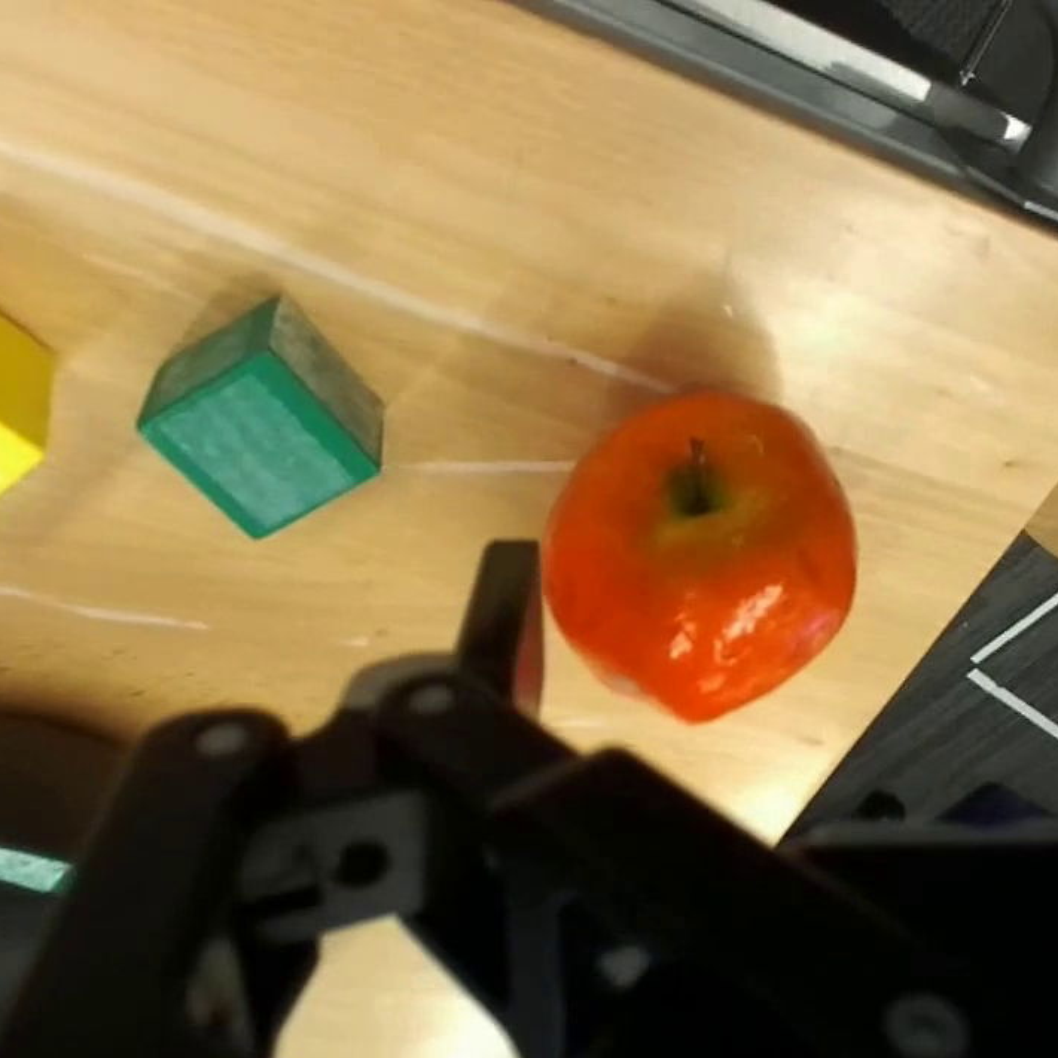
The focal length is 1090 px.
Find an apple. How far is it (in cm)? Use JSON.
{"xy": [698, 557], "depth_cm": 24.2}
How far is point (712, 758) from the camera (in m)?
0.39
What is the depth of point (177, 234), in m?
0.24
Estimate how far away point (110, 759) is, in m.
0.31
